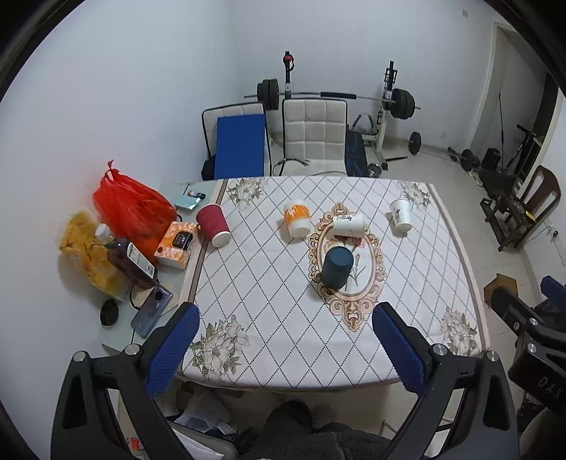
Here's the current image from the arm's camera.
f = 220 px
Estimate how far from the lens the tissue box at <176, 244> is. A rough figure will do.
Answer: 58 centimeters
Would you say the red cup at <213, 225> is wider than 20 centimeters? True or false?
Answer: false
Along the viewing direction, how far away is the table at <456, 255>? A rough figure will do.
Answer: 56 centimeters
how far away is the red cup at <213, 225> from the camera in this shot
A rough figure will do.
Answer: 59 centimeters
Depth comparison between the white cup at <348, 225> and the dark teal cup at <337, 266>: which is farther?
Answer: the white cup
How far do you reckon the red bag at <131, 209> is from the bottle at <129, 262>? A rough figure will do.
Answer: 17 centimeters
